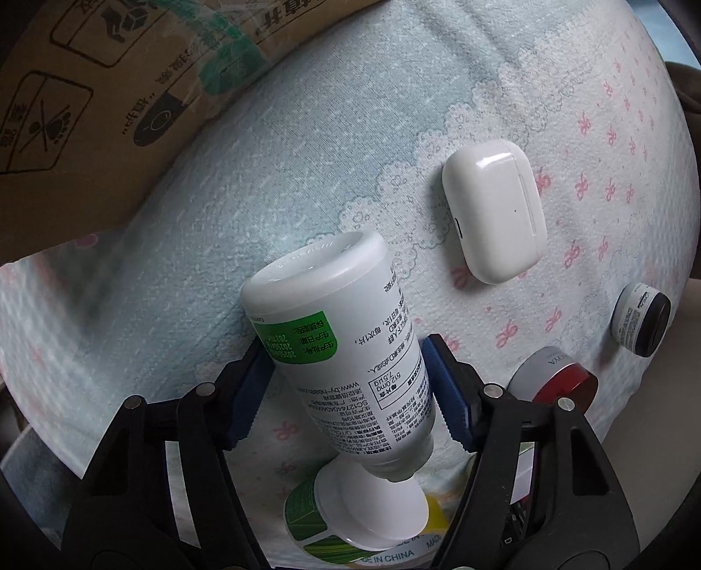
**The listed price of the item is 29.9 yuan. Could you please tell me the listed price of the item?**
The listed price of the item is 29.9 yuan.

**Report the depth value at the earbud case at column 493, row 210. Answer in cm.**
7.5 cm.

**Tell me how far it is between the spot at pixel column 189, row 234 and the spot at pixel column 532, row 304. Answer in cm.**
13.6 cm.

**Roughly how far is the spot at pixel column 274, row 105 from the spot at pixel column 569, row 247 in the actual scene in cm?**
13.5 cm.

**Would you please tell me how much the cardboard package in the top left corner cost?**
I'm sorry, but the photo doesn't show what the cardboard package cost.

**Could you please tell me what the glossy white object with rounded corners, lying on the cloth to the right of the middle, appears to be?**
It appears to be a case for wireless earbuds.

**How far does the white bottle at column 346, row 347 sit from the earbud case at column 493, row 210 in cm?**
6.0 cm.

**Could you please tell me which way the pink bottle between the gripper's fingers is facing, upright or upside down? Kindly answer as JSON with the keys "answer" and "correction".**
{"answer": "upside down", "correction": "The bottle between the gripper's fingers is white, not pink."}

